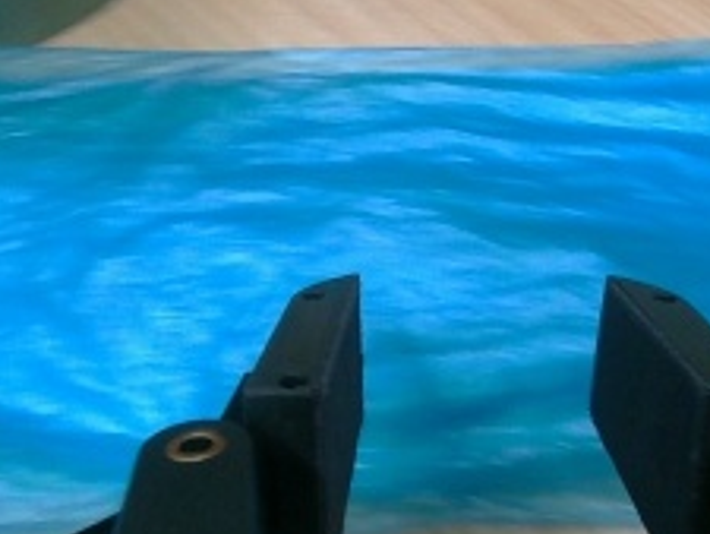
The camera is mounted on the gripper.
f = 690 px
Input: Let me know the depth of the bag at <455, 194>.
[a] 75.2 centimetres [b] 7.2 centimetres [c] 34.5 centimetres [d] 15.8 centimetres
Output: d
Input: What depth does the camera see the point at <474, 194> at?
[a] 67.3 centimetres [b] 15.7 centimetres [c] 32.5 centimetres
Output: b
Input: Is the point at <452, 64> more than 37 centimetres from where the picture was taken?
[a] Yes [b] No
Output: b
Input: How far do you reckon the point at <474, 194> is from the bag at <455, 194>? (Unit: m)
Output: 0.004 metres
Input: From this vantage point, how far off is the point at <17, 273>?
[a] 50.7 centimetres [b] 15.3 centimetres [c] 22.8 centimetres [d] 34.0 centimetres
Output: b
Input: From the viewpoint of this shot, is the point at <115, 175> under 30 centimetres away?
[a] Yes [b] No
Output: a
